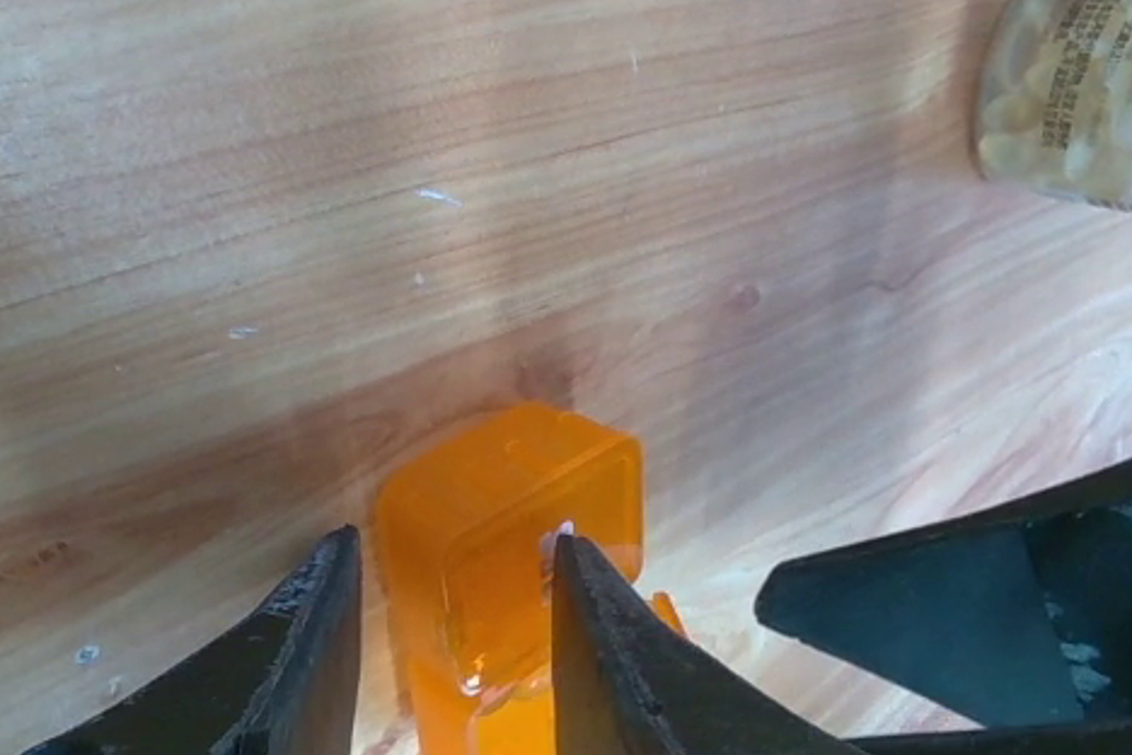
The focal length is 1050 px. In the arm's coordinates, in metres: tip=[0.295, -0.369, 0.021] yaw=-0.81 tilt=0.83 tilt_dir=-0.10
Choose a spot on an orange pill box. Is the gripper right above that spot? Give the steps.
Orange pill box: pixel (526, 480)
Going straight down, the gripper lands at: (454, 557)
Offset right in the image: about 0.008 m
Offset up in the image: about 0.012 m
Image right, in the arm's axes = (cos(yaw), sin(yaw)) = (cos(-0.81), sin(-0.81)) = (0.689, -0.724)
Image up, in the arm's axes = (-sin(yaw), cos(yaw)) = (0.724, 0.689)
Move = offset right * image right + offset up * image up = 0.008 * (0.689, -0.724) + 0.012 * (0.724, 0.689) = (0.014, 0.002) m
Goal = tip + move = (0.295, -0.369) + (0.014, 0.002) = (0.309, -0.367) m
Distance to move = sqrt(0.014^2 + 0.002^2) = 0.014 m
Lined up (within 0.02 m)? 0.014 < 0.02, so yes
